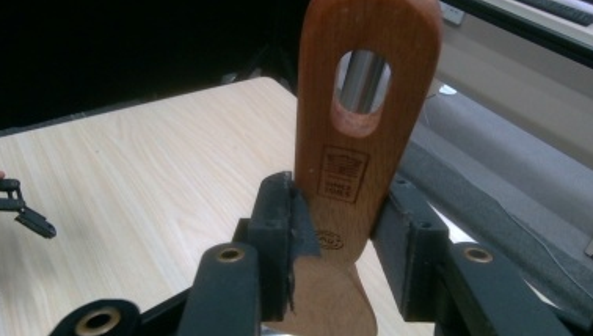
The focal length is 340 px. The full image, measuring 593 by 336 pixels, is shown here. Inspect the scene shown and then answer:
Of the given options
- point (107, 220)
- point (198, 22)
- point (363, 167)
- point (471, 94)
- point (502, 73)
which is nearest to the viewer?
point (363, 167)

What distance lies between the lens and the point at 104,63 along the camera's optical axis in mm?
1094

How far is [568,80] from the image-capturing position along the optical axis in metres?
1.315

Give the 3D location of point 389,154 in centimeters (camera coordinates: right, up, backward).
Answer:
(2.2, 0.3, -8.1)

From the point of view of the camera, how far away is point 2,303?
1.174 ft

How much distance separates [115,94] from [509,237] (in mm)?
1672

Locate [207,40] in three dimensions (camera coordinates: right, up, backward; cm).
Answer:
(-34.8, 50.3, -135.4)

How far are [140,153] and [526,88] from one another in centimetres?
154.8

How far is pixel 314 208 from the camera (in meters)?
0.094

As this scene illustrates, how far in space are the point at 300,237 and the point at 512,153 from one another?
2.251m

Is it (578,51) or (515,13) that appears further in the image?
(515,13)

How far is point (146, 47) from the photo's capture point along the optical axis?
46.06 inches

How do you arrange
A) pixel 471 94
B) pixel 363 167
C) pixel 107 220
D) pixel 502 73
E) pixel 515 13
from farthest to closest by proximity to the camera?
pixel 471 94
pixel 502 73
pixel 515 13
pixel 107 220
pixel 363 167

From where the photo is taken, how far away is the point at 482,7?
3.276 ft

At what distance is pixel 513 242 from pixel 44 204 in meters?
1.626

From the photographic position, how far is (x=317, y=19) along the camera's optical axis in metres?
0.067

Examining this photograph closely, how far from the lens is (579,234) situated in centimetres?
153.8

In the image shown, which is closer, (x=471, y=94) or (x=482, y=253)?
(x=482, y=253)

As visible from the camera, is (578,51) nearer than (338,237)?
No

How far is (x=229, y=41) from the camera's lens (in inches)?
56.86

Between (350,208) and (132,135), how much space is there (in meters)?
0.576

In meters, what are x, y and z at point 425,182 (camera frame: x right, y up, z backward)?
(0.624, -0.072, -1.629)

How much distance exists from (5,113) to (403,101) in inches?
49.66
